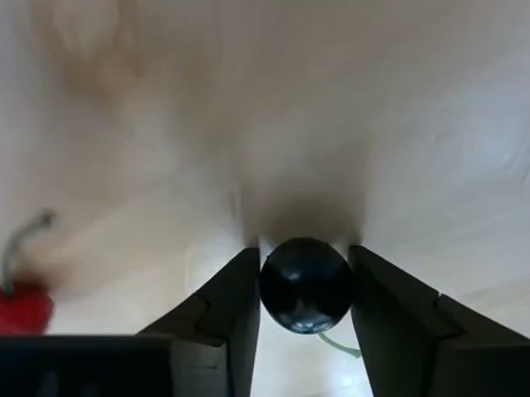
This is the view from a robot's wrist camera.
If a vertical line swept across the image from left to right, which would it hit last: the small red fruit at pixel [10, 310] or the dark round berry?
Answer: The dark round berry
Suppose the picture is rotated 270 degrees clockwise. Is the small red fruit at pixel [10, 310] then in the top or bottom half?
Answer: Bottom
